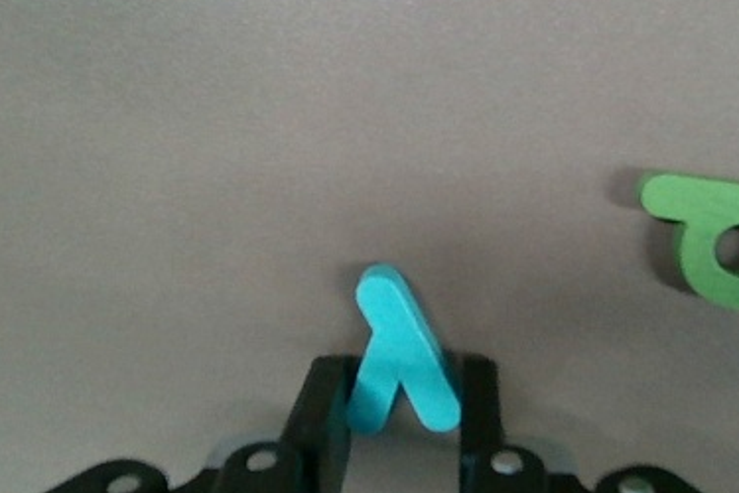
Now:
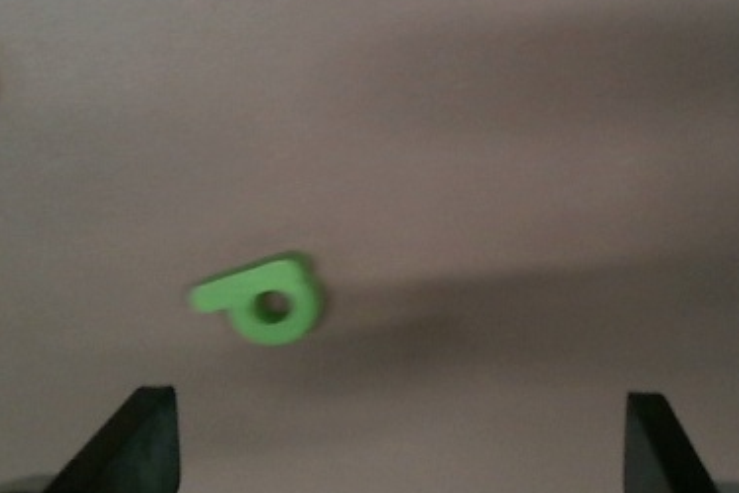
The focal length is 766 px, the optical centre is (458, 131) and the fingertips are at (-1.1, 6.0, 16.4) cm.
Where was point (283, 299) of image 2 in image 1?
out of view
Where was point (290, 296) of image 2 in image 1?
out of view
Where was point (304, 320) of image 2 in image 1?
out of view
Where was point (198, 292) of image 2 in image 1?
[661, 181]
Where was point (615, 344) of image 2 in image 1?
out of view
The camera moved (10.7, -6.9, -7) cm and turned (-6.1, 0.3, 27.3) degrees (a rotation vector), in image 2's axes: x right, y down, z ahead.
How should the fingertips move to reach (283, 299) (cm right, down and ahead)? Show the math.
In image 1: out of view, so can't triangulate
Depth: about 22.1 cm
Right of the camera = (x - centre x) * depth / focal length = (283 - 458) * 22.1 / 766 = -5.0 cm
Down from the camera = (y - centre y) * depth / focal length = (299 - 131) * 22.1 / 766 = 4.8 cm
From the fingertips = (right, down, depth) - fingertips = (-5.0, 4.8, 22.1) - (-1.1, 6.0, 16.4) = (-3.9, -1.2, 5.7) cm
Would closing now pinch that exact spot? no
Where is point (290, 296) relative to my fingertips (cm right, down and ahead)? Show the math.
In image 1: out of view, so can't triangulate
Depth: about 22.0 cm
Right of the camera = (x - centre x) * depth / focal length = (290 - 458) * 22.0 / 766 = -4.8 cm
Down from the camera = (y - centre y) * depth / focal length = (296 - 131) * 22.0 / 766 = 4.7 cm
From the fingertips = (right, down, depth) - fingertips = (-4.8, 4.7, 22.0) - (-1.1, 6.0, 16.4) = (-3.7, -1.3, 5.6) cm
Would closing now pinch that exact spot? no
